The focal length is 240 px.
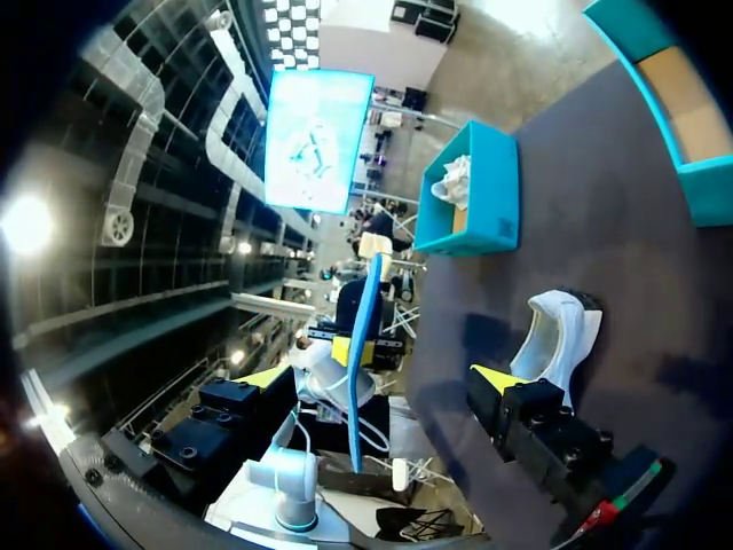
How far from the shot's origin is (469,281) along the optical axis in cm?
68.9

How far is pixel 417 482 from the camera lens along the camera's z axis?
1.990 m

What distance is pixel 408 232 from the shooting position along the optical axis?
4.110m

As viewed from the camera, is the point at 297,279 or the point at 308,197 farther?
the point at 297,279

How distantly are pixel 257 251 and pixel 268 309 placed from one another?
1.852 metres

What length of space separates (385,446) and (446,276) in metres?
0.808

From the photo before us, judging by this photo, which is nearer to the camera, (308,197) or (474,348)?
(474,348)

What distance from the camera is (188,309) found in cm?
399.7

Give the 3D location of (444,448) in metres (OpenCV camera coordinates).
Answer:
(0.192, 0.513, 0.597)

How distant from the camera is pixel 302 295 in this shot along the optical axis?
683.1 centimetres

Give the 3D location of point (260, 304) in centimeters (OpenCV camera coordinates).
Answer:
(-308.3, 56.3, 553.1)

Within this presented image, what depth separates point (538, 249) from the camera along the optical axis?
41.2cm

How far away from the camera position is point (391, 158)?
241.04 inches

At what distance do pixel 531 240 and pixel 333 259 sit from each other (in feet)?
21.760

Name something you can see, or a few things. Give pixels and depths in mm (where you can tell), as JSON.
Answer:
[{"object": "teal box", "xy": [487, 195], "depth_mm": 460}, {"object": "insole", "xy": [363, 332]}]

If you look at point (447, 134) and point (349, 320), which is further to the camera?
point (447, 134)

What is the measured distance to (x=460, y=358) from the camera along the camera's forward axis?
65.8 centimetres

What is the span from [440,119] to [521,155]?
1130 mm
